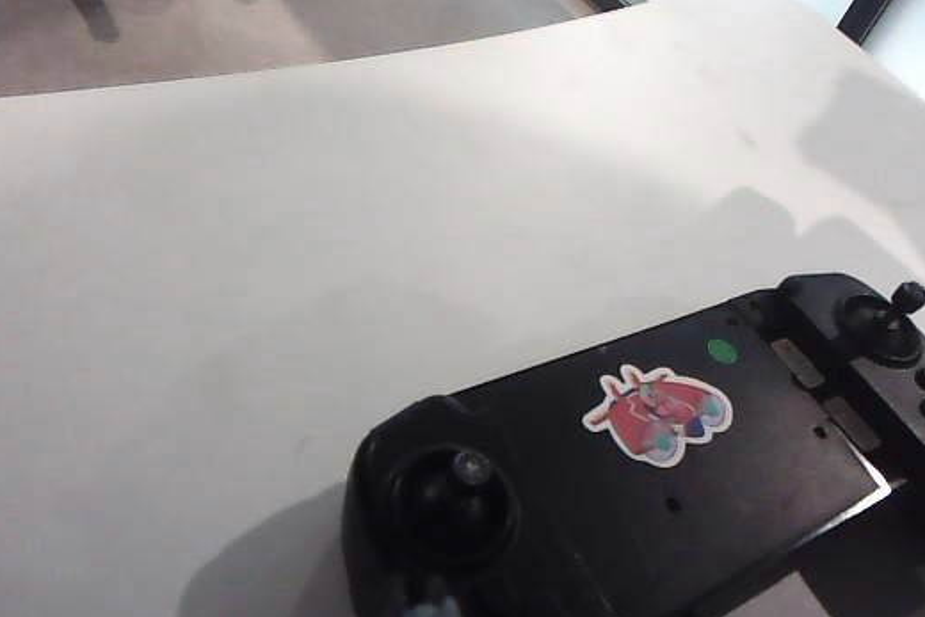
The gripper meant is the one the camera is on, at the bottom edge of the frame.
How far off are the gripper fingertips from the reddish sticker? Round it.
16 centimeters
What about the green light, within 9 centimeters of the jaw tips? (Y/N)
N
